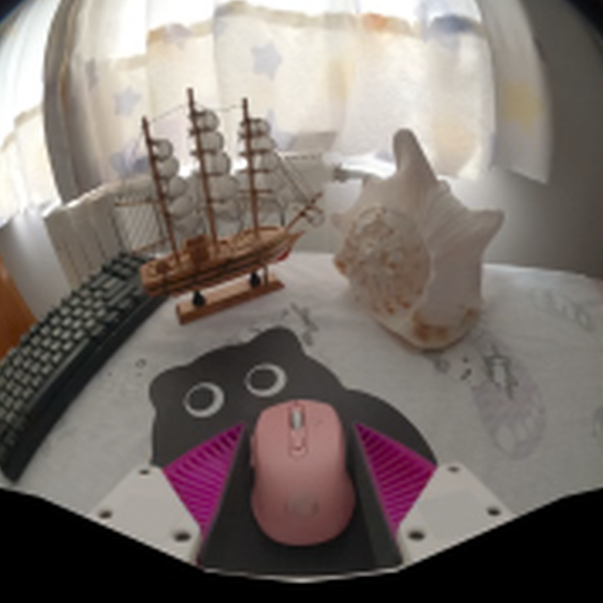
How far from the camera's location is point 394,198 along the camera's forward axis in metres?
0.279

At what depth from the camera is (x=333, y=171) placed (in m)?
0.548

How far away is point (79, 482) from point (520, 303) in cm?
55.0

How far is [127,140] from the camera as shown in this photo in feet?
1.814

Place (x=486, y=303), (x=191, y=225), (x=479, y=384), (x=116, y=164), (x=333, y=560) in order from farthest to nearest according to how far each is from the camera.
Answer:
(x=116, y=164) > (x=486, y=303) > (x=191, y=225) > (x=479, y=384) > (x=333, y=560)

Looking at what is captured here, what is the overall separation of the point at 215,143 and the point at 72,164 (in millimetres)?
523

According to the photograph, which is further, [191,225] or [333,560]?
[191,225]

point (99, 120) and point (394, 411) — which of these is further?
point (99, 120)

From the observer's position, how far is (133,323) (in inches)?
12.37

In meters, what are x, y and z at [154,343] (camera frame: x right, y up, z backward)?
(-0.166, -0.046, -0.304)

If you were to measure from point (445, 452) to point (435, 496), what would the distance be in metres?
0.145

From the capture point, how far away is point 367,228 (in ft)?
0.966

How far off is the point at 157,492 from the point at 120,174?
74.7cm

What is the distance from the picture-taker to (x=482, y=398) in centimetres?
22.7

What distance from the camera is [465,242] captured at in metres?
0.240

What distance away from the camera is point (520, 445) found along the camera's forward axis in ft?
0.588

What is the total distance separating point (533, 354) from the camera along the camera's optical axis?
0.259 metres

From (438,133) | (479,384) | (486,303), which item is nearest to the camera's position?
(479,384)

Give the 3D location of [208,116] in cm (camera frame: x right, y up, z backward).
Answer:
(-8.5, 17.0, -22.3)

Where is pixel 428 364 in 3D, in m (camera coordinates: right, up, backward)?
(0.124, -0.060, -0.266)

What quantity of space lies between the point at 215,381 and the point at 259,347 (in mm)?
58

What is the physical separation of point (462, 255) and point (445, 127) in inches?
12.61

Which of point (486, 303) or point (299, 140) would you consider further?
point (299, 140)
